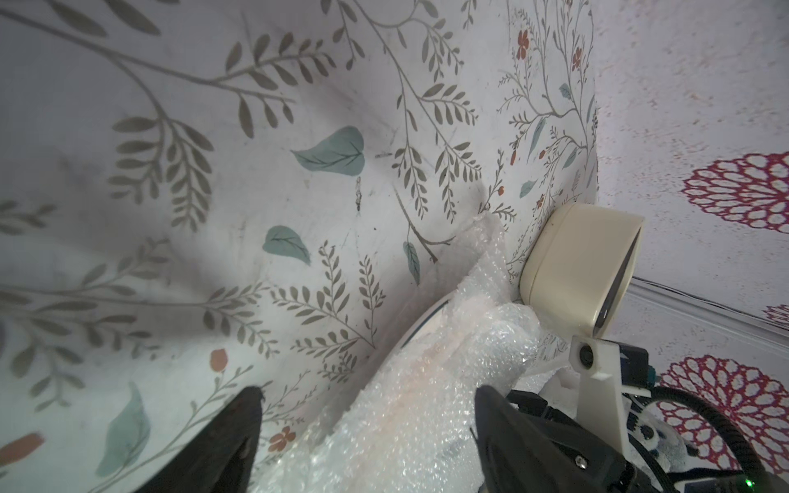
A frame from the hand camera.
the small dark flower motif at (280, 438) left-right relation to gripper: Left
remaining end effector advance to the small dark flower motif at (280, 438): 1.9 cm
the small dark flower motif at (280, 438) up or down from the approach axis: Down
